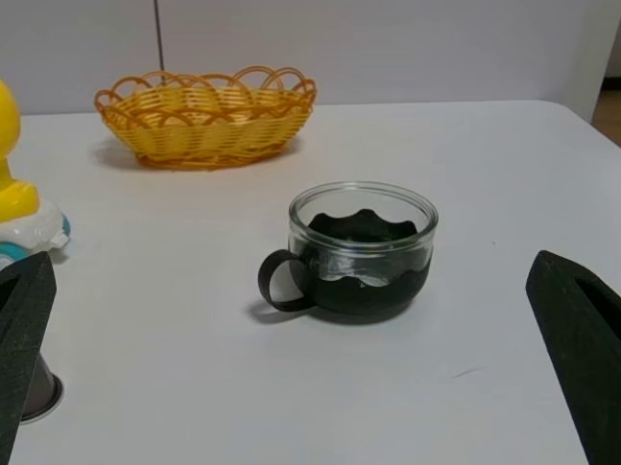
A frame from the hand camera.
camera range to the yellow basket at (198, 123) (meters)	0.472
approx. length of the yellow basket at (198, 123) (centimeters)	16.3
